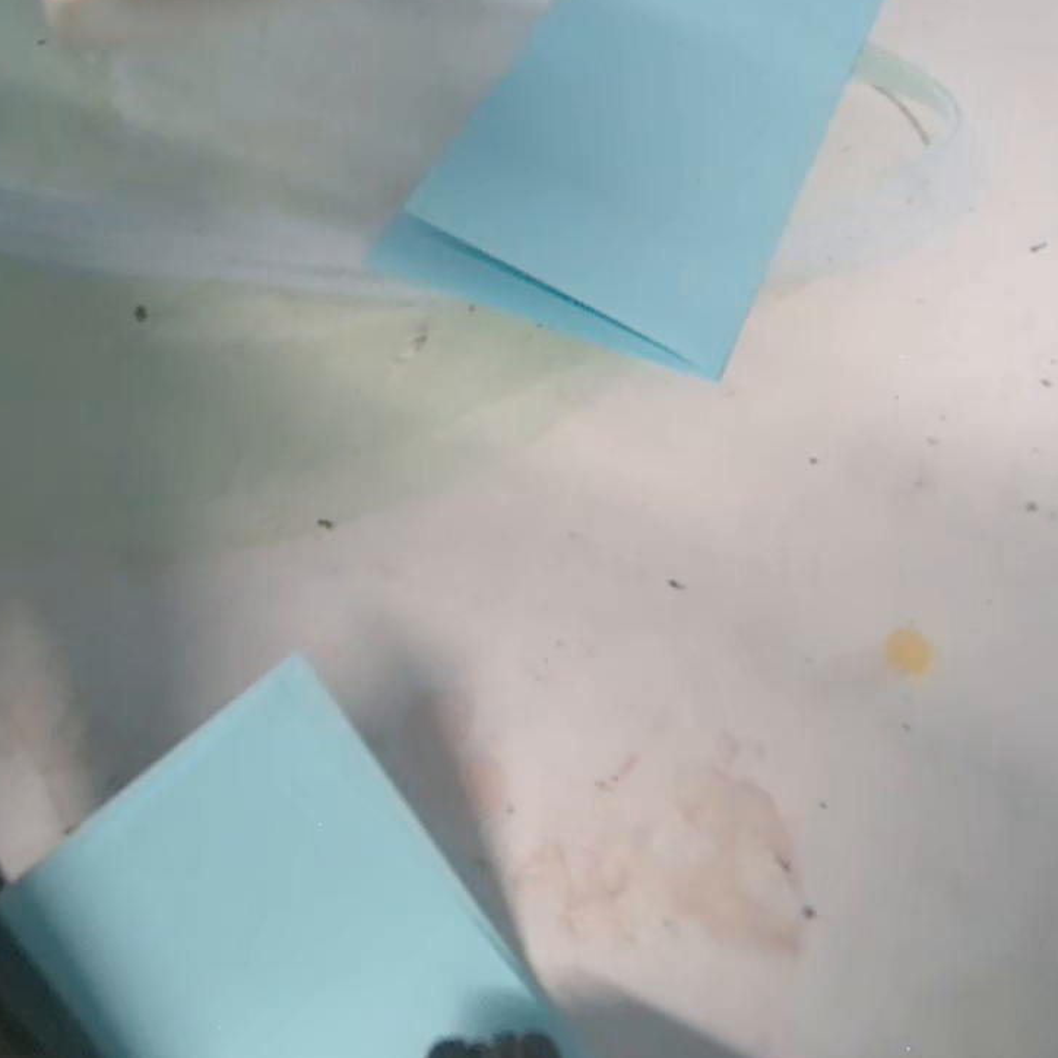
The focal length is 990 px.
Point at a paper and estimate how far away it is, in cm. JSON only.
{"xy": [605, 205], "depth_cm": 16.6}
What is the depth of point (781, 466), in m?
0.145
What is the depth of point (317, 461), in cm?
15.0
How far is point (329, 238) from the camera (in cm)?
17.9
